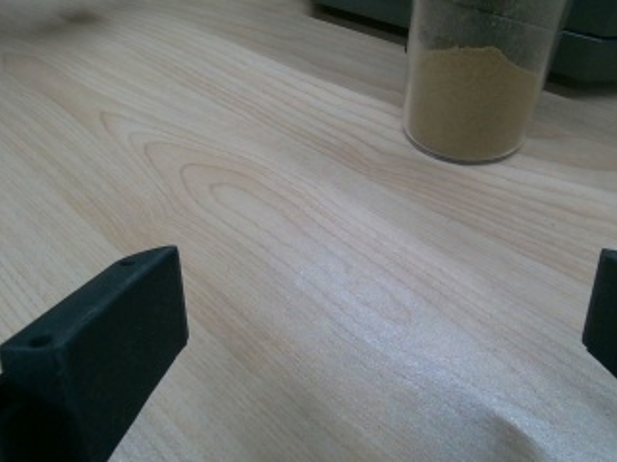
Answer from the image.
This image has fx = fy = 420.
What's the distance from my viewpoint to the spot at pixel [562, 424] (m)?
0.090 metres.

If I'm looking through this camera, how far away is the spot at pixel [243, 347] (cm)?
11.4 centimetres.

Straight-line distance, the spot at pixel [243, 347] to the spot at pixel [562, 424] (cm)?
7.9 centimetres.

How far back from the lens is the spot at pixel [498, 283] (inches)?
4.6 inches.

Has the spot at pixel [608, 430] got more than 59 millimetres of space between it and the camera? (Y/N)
Y.

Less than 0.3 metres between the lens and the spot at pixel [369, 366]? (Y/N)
Y.

